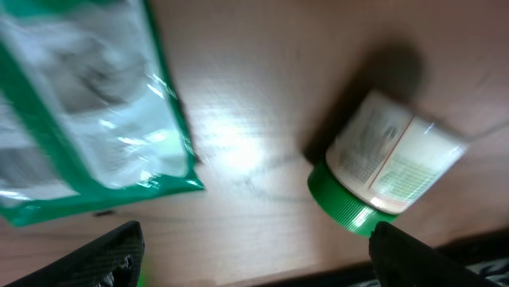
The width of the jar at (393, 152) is 82 millimetres.
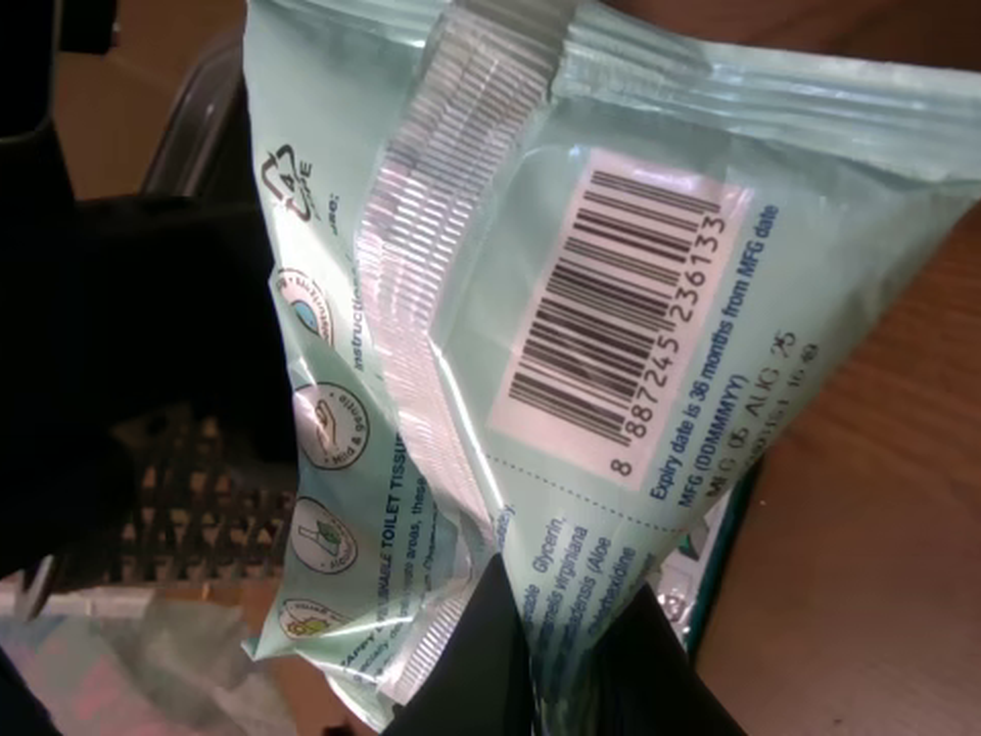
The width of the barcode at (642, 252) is 16 millimetres.
